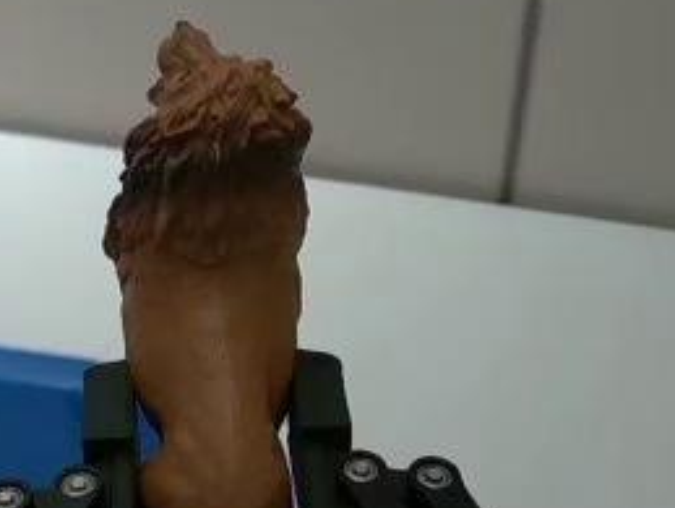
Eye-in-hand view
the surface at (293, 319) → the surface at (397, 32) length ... 35.4 centimeters
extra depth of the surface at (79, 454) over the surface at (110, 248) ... 19.3 centimeters
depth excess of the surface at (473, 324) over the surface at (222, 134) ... 31.8 centimeters
